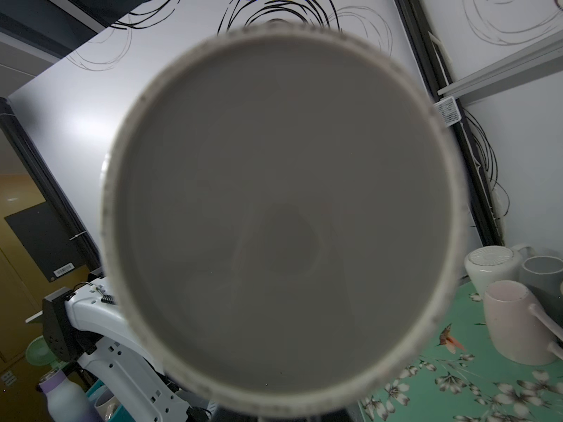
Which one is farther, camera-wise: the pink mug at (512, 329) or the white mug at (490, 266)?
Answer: The white mug
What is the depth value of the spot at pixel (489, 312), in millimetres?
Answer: 394 mm
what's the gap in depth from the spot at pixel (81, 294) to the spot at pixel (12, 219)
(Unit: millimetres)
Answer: 375 mm
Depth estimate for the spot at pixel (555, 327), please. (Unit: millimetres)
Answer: 339 mm
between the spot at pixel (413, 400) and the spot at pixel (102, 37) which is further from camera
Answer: The spot at pixel (102, 37)
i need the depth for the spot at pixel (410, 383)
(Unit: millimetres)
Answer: 434 mm
